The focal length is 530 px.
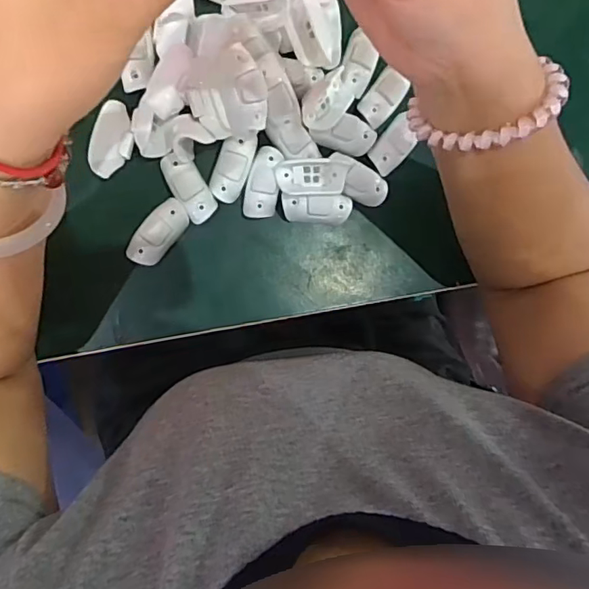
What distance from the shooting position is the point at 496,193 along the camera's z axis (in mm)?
291

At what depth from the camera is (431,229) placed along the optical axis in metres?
0.418

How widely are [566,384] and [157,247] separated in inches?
10.85

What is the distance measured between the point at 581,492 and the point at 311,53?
0.326 m

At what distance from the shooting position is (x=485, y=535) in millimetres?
222

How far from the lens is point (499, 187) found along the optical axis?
0.287 metres

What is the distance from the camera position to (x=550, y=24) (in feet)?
1.397

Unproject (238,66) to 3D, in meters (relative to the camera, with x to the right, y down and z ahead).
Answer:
(-0.035, -0.142, 0.327)

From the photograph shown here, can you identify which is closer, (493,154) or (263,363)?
(493,154)

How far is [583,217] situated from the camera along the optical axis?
0.320 meters

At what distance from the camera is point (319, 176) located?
0.384m

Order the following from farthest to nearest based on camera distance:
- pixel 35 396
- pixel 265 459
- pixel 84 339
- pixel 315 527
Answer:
pixel 84 339 → pixel 35 396 → pixel 265 459 → pixel 315 527

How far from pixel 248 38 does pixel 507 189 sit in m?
0.193

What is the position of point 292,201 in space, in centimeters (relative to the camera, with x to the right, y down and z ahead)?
(-0.1, -6.9, 39.1)

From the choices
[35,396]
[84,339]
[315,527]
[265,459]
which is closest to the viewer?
[315,527]

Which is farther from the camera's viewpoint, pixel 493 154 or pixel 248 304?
pixel 248 304

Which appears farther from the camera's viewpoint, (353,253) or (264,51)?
(353,253)

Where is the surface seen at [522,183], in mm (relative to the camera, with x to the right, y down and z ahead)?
(124, -60, 286)

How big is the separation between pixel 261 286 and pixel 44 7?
275mm

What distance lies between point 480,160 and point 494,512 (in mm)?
173

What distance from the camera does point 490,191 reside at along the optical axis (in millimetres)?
292

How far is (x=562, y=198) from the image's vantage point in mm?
300

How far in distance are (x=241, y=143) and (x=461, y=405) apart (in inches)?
9.10
